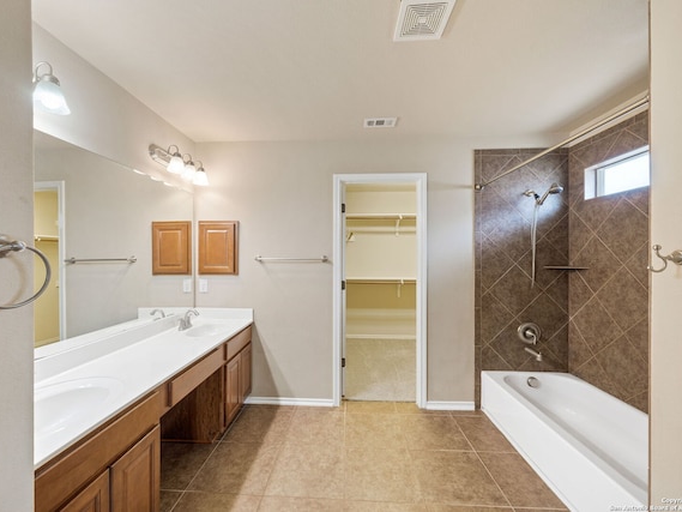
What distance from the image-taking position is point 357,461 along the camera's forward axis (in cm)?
200

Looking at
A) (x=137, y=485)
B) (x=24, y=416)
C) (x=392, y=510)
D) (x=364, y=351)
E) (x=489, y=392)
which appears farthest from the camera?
(x=364, y=351)

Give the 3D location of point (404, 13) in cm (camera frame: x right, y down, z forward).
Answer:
(28, -110, 133)

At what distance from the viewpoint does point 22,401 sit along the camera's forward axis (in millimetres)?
725

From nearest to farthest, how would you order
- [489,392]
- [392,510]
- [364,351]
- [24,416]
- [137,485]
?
1. [24,416]
2. [137,485]
3. [392,510]
4. [489,392]
5. [364,351]

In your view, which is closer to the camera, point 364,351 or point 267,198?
point 267,198

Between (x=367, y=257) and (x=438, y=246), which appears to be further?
(x=367, y=257)

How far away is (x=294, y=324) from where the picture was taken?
8.95 ft

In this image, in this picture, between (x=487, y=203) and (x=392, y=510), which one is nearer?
(x=392, y=510)

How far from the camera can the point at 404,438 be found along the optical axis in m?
2.27

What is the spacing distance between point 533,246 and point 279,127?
2.40m

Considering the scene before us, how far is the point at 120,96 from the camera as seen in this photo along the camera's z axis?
1.84 meters

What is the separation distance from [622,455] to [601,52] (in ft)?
8.26

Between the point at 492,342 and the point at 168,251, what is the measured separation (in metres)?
2.97

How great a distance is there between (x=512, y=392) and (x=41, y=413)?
2.85 meters

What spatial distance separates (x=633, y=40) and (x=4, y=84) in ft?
8.53

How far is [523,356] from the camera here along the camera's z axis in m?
2.68

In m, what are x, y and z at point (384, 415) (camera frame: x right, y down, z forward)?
(0.37, 1.41, 2.58)

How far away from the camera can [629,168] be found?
220 cm

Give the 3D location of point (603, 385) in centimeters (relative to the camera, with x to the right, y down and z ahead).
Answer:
(203, 101, 235)

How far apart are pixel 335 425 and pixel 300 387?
49 centimetres

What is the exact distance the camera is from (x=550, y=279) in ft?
8.76

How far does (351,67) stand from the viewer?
67.5 inches
